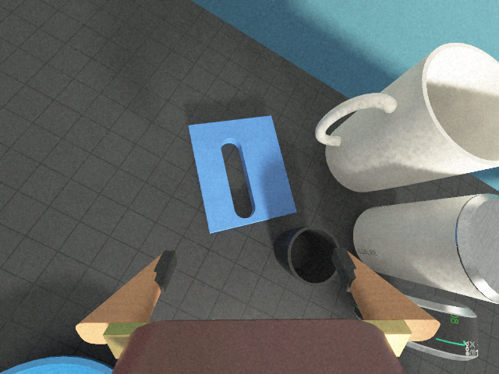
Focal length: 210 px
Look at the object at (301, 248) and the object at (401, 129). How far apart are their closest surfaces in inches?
~2.8 inches.

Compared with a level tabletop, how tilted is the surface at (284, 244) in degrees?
~86°.

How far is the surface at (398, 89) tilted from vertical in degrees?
~1°.

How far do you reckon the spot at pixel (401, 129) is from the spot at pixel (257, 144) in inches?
~4.8 inches.

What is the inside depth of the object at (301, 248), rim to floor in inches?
~1.7 inches.

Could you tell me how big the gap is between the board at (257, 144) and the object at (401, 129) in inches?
~1.5 inches.

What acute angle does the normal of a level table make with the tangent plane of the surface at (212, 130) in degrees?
~90°.

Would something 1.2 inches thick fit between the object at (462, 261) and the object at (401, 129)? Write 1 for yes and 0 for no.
0

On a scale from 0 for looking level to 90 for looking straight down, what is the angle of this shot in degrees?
~74°.

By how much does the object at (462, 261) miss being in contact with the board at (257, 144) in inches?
~2.9 inches.

